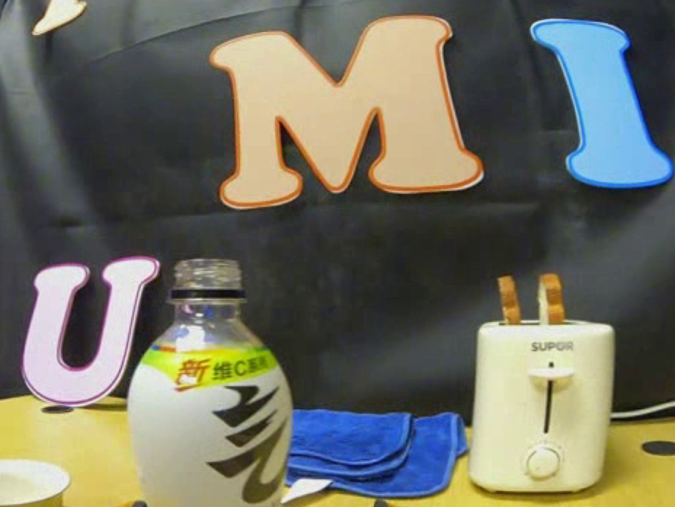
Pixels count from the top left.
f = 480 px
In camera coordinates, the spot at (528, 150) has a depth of 59.2cm.
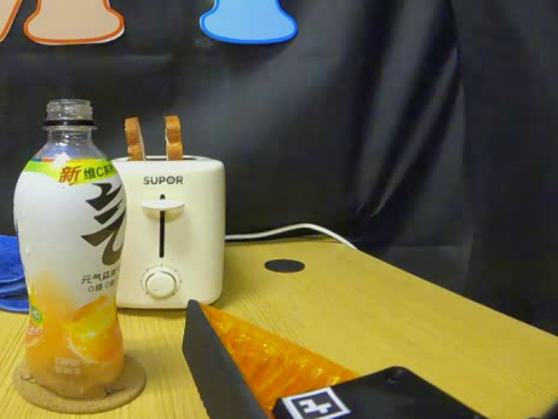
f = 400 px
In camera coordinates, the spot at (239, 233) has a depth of 60.8cm.
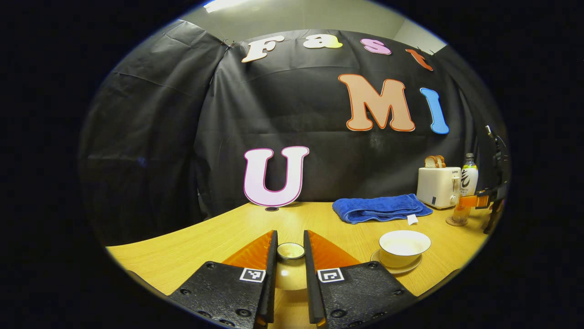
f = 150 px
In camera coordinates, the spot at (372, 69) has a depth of 51.4cm.
